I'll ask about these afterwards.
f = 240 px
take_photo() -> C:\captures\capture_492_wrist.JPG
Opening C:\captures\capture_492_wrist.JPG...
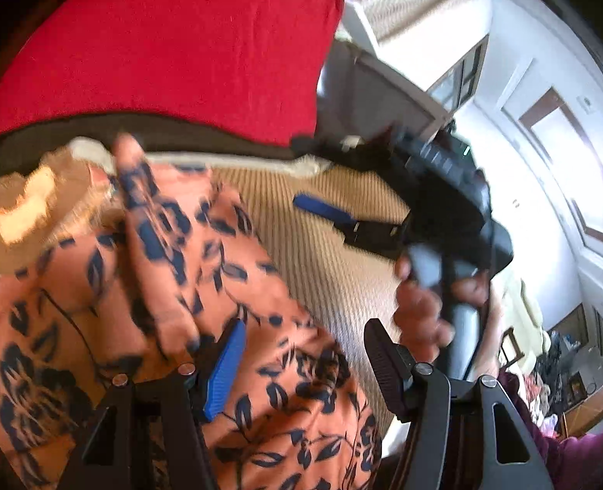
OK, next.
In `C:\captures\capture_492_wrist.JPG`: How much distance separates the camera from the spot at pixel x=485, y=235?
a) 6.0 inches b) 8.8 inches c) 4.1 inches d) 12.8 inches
c) 4.1 inches
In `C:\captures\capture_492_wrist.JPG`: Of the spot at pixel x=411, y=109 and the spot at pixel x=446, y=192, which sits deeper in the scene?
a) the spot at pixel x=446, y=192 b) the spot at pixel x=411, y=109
b) the spot at pixel x=411, y=109
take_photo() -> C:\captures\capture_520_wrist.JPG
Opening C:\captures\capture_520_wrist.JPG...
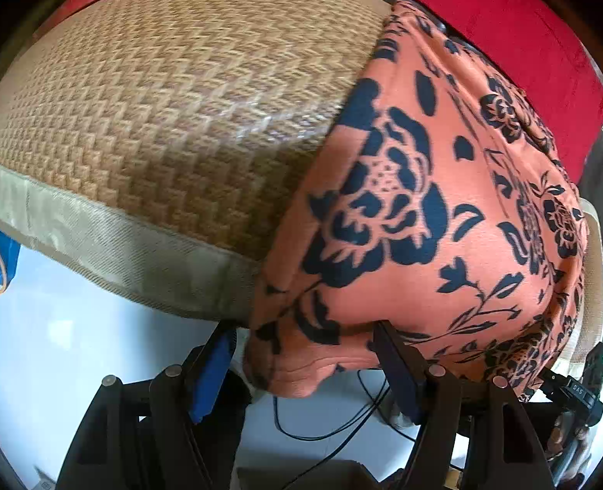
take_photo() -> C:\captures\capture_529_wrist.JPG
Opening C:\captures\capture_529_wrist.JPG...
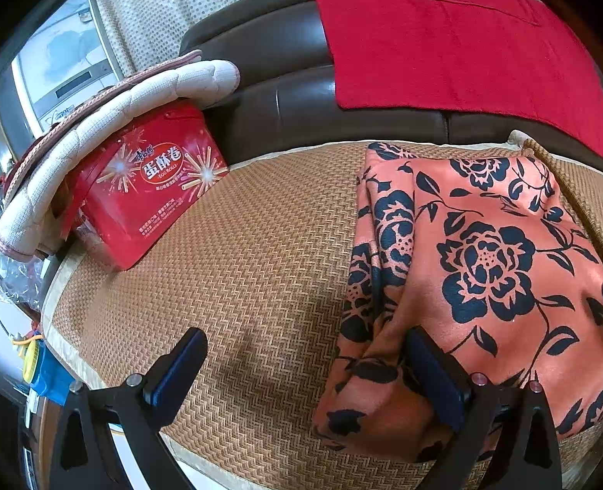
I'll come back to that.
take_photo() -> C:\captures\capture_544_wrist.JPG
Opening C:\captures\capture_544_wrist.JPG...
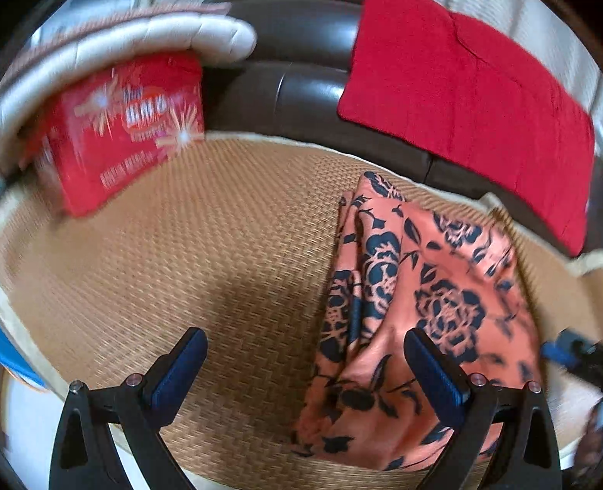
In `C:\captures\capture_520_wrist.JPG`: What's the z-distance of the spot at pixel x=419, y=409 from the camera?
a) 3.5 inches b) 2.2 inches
b) 2.2 inches
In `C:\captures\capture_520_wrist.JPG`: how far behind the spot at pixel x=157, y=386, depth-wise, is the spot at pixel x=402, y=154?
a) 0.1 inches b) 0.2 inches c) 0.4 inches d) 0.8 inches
d) 0.8 inches
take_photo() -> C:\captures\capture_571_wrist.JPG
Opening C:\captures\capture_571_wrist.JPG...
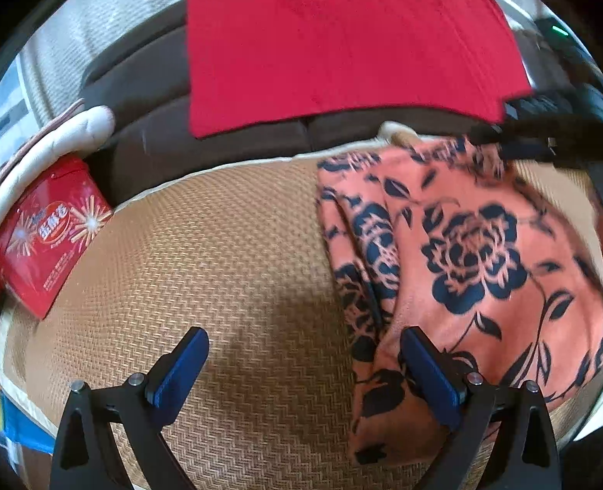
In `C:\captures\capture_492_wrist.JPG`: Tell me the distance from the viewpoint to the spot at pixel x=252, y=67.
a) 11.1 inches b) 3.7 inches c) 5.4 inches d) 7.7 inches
a) 11.1 inches
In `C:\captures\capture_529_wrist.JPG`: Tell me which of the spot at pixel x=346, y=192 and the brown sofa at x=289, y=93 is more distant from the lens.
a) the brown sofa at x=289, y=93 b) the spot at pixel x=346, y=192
a) the brown sofa at x=289, y=93
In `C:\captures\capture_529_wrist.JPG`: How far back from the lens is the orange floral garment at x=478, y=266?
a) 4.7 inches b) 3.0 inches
a) 4.7 inches
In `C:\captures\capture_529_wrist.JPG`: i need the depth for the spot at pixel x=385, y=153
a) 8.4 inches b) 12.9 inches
a) 8.4 inches
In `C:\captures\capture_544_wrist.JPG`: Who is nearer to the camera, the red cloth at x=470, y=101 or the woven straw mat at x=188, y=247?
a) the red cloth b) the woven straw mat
b) the woven straw mat
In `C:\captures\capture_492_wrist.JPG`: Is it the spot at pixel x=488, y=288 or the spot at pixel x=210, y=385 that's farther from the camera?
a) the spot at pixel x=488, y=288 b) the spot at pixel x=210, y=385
a) the spot at pixel x=488, y=288
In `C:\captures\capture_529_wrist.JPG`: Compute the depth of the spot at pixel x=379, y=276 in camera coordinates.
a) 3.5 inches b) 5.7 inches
b) 5.7 inches
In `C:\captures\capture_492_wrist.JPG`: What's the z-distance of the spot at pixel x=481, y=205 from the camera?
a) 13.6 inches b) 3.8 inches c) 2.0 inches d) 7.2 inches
b) 3.8 inches
